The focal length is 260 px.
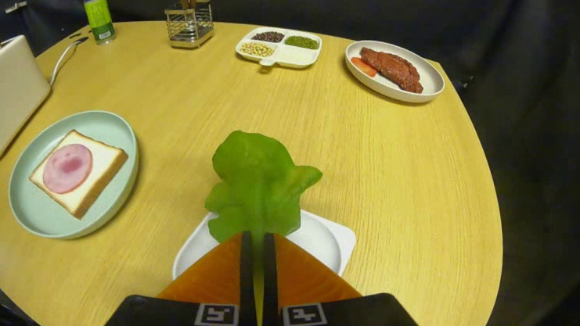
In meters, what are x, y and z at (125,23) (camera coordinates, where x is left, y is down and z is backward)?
(0.506, -0.490, -0.563)

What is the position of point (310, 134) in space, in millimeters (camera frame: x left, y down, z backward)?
(-26, -40, -316)

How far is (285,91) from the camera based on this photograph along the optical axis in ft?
1.219

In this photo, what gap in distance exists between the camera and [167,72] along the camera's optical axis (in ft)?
1.325

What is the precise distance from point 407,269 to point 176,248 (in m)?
0.218

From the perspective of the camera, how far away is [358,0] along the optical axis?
1.584ft

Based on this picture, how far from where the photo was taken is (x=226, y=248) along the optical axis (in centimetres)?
13.0

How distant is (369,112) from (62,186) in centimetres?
40.9

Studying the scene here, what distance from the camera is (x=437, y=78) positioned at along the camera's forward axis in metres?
0.397

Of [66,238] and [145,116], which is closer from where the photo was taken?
[66,238]

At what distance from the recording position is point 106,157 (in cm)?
24.0

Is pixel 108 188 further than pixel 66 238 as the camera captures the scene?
Yes

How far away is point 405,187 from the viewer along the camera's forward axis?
0.269m

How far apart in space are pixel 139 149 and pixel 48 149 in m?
0.148

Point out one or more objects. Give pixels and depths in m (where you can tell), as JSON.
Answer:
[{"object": "green-labelled bottle", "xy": [98, 12], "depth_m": 0.384}, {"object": "white tray", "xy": [329, 240], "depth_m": 0.218}, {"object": "leafy greens", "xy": [257, 180], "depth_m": 0.177}, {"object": "round wooden table", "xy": [380, 174], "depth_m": 0.279}, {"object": "pale green plate", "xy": [43, 213]}]

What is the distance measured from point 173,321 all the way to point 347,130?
0.303m

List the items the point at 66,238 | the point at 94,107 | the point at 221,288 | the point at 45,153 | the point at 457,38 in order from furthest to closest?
the point at 457,38, the point at 94,107, the point at 45,153, the point at 66,238, the point at 221,288

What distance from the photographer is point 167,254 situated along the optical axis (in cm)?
20.8
